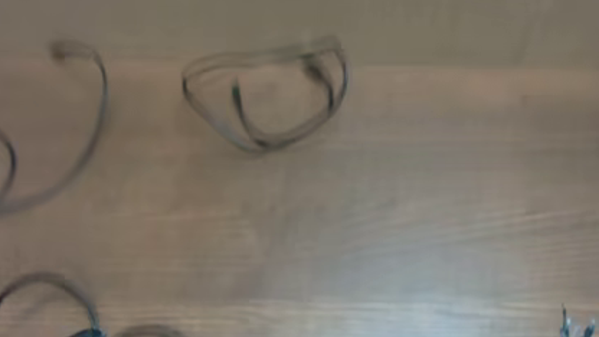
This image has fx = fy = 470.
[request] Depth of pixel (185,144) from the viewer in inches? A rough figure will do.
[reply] 24 inches
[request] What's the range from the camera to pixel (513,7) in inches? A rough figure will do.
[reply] 25 inches
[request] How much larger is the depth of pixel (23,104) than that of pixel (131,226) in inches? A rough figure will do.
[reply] 4 inches
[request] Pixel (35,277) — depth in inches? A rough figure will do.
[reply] 21 inches
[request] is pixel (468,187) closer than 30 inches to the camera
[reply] yes
